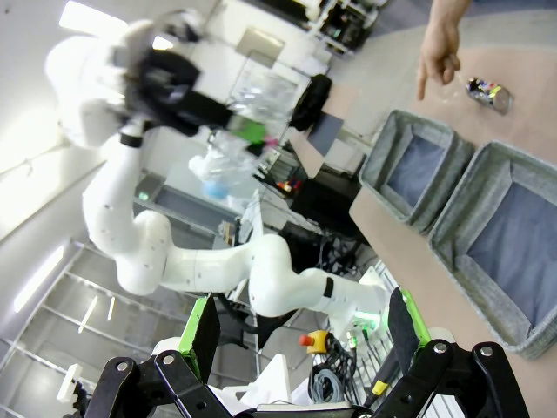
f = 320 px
Of the spot at pixel (121,80) and the spot at pixel (348,322), the camera is farther from the spot at pixel (348,322).
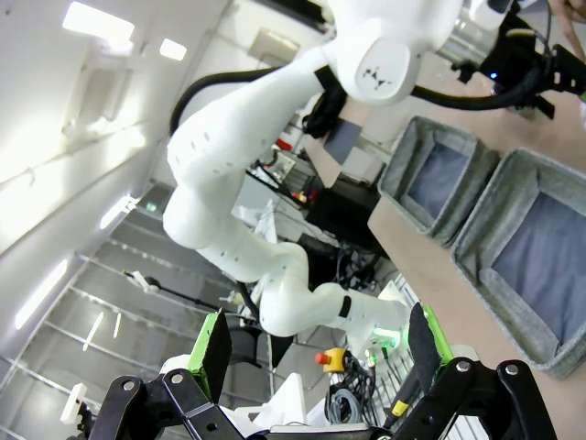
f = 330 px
Of the spot at pixel (554,311) and the spot at pixel (45,286), the camera is farther from the spot at pixel (45,286).
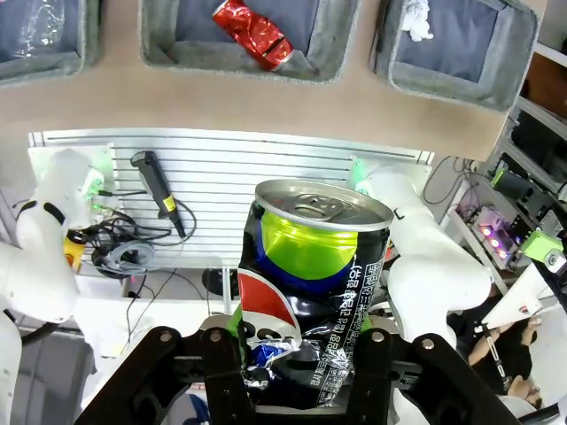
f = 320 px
Of the spot at pixel (488,73) and the spot at pixel (147,288), the camera is farther from the spot at pixel (147,288).
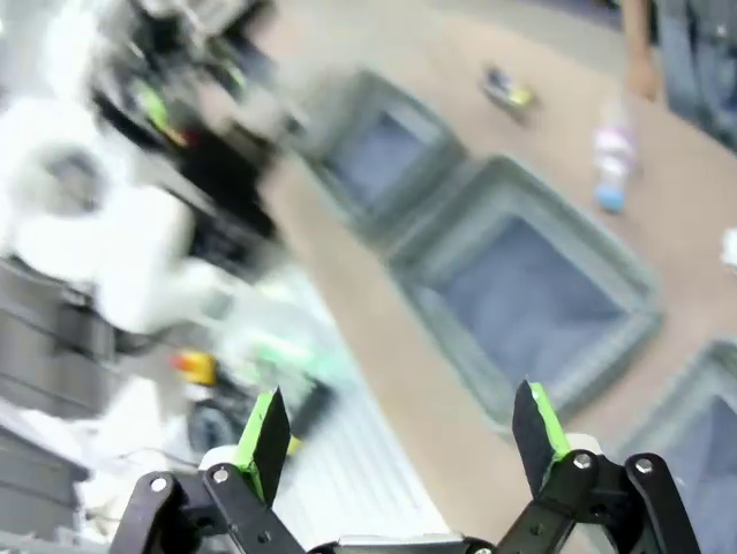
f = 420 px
Of the spot at pixel (363,207) and the spot at pixel (469,419), the camera is farther from the spot at pixel (363,207).
